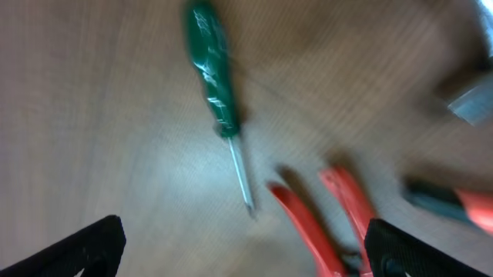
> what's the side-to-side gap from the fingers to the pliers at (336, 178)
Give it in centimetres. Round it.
Right: 5cm
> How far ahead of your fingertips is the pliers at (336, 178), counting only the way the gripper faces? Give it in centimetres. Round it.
4cm
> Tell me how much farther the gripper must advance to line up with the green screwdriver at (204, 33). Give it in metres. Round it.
0.06m
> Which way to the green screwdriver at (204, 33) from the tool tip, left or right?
Left
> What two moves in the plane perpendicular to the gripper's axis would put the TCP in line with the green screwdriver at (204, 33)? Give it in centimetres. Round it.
Left: 2cm, then up: 7cm
